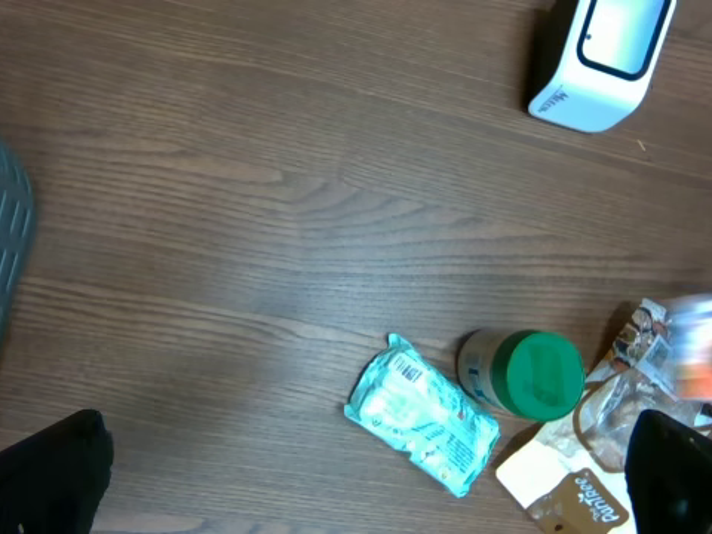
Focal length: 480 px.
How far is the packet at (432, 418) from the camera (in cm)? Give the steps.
Physical size ≈ 12.1 cm
Edge pixels: (367, 371), (487, 459)
Size in pixels = √((487 − 367)² + (459 − 371)²) = 149 px
Distance = focal length × physical size ÷ size in pixels = 480 × 12.1 ÷ 149 = 39.0 cm
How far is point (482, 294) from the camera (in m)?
0.440
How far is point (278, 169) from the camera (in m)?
0.413
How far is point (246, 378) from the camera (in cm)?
38.9
